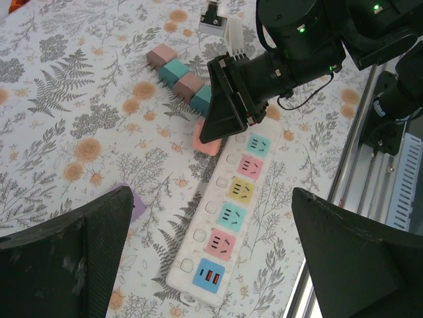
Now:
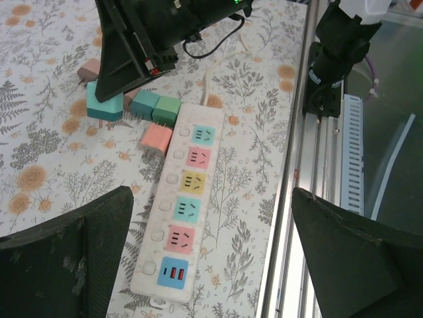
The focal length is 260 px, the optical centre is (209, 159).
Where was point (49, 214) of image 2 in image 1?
[98, 189]
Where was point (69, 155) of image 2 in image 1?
[125, 135]
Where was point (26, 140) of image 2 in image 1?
[88, 112]
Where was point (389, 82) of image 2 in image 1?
out of view
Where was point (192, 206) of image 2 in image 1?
[237, 214]
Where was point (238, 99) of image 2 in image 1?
[297, 115]
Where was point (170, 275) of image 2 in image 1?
[206, 278]
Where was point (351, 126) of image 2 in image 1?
[407, 168]
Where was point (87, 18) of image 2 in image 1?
[162, 1]
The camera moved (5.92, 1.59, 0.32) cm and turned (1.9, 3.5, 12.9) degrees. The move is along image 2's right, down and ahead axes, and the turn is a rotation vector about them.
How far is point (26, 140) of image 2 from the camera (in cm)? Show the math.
Match in image 1: (88, 112)
Lens distortion: small
Corrected for the turn = (88, 112) rotated by (-1.9, -3.5, -12.9) degrees = (62, 150)
Parallax in x = 62 − 26 = 36 px
Pixels from centre = 62 − 209 = -147 px
Depth = (focal length × move right − pixels from centre × move ahead) ÷ parallax = (260 × 5.92 − (-147) × 0.32) ÷ 36 = (1539.2 − (-47.04)) ÷ 36 = 1586.24 ÷ 36 = 44.1 cm
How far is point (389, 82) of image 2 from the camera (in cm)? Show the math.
Match in image 1: out of view, so can't triangulate
Depth by eye ≈ 54.2 cm
